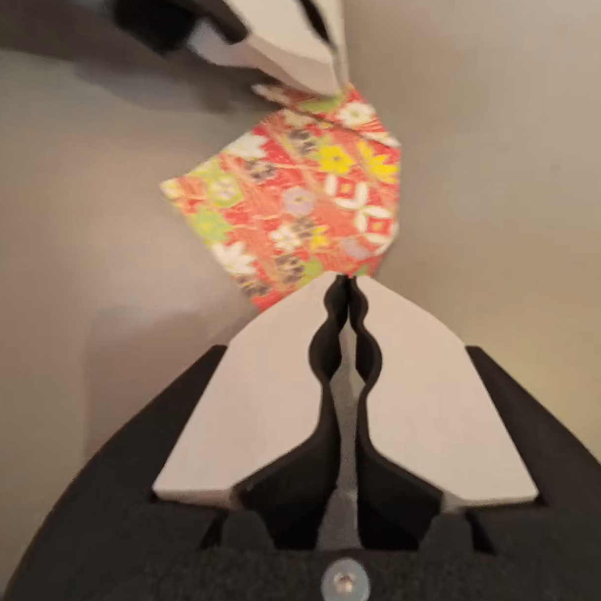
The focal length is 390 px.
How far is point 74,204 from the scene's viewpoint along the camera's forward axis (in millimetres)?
199

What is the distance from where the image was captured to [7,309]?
0.19 m

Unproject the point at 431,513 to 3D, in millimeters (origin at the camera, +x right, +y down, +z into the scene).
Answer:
(23, 36, 63)

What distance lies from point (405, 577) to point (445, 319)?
5.35 inches

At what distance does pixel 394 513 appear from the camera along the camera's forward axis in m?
0.07

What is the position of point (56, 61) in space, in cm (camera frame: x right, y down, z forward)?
(-11.6, -11.6, 21.6)

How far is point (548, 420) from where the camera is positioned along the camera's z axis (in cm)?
7.0

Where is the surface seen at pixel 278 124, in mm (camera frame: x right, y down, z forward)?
(-8, -85, 197)

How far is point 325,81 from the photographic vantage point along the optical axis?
0.18 meters

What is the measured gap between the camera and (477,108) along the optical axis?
0.616ft

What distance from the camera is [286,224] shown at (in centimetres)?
18.7

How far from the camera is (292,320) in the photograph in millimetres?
103

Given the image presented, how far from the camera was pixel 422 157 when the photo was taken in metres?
0.19
